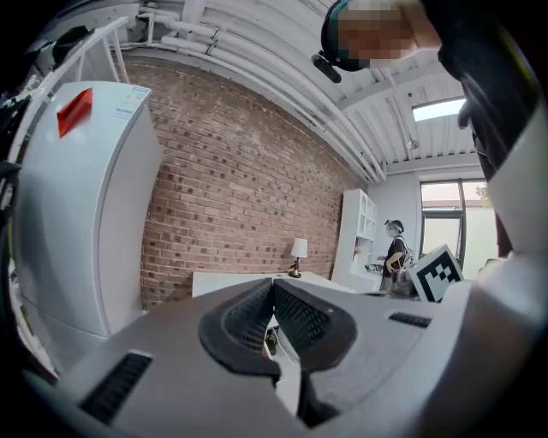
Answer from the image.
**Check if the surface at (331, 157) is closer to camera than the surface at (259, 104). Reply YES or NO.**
NO.

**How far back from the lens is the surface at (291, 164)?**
That's 4.3 feet.

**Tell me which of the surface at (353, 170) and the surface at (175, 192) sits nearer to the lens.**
The surface at (175, 192) is nearer.

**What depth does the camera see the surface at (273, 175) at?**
Roughly 3.9 feet.

